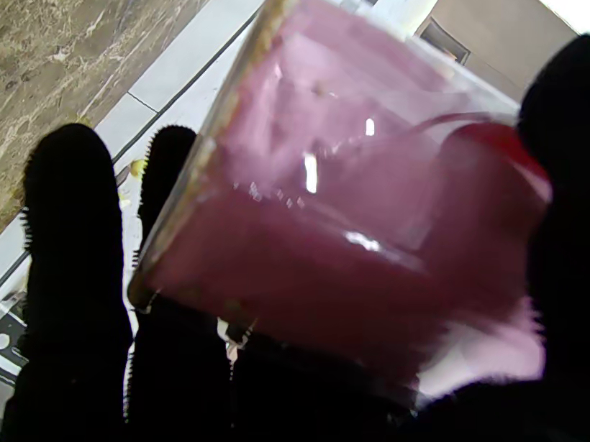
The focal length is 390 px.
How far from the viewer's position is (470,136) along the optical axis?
79mm

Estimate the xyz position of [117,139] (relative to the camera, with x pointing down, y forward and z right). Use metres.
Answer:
(-0.144, 0.675, -0.312)

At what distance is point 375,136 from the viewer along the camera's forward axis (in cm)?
7.5

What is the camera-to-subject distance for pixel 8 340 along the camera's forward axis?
0.55m

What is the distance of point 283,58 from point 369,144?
22 mm

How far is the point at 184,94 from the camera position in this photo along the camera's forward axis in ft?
2.43

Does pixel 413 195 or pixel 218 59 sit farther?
pixel 218 59

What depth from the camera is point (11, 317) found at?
1.825 feet

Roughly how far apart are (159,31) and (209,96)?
0.753 feet

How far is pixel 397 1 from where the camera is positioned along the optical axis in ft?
3.11

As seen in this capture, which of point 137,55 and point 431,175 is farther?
point 137,55

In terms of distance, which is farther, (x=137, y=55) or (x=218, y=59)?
(x=218, y=59)

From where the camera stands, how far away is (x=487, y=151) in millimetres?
79

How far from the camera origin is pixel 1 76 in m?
0.30

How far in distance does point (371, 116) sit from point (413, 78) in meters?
0.01

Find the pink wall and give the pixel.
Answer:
[336, 239]

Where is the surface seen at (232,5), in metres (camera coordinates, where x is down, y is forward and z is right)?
(-0.457, 0.812, -0.132)

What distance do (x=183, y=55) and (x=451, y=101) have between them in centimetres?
78.4
